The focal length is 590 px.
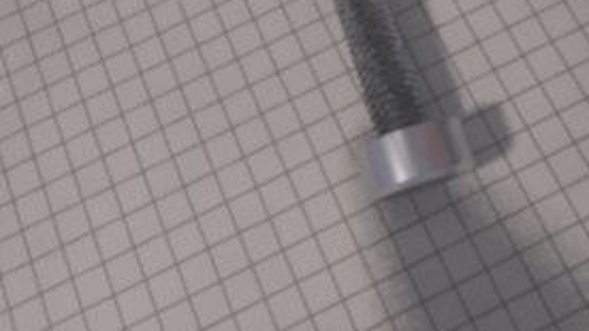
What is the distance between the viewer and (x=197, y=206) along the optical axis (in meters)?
0.184

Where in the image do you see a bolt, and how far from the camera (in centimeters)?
(383, 65), 15.5 centimeters

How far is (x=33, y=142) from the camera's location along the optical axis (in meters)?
0.198

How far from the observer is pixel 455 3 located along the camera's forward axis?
175mm

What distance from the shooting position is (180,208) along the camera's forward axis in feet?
0.609

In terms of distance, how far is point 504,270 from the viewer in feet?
0.536

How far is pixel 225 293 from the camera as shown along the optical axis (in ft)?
0.589
